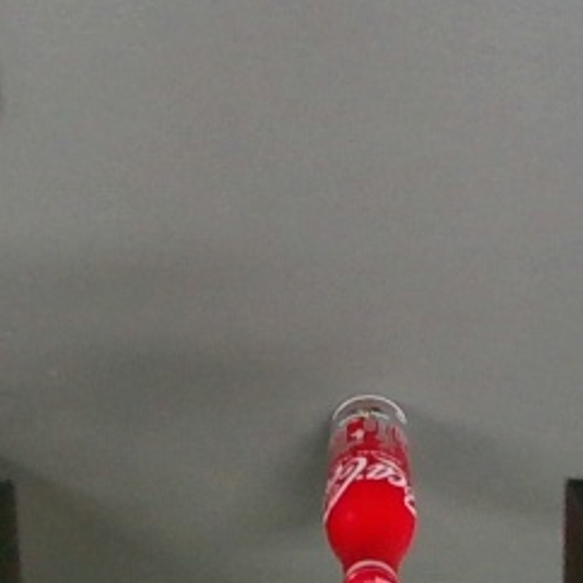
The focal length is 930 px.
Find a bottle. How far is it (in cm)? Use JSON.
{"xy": [369, 516], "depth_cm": 49.7}
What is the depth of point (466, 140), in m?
0.586
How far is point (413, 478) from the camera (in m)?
0.635
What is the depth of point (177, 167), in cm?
59.0
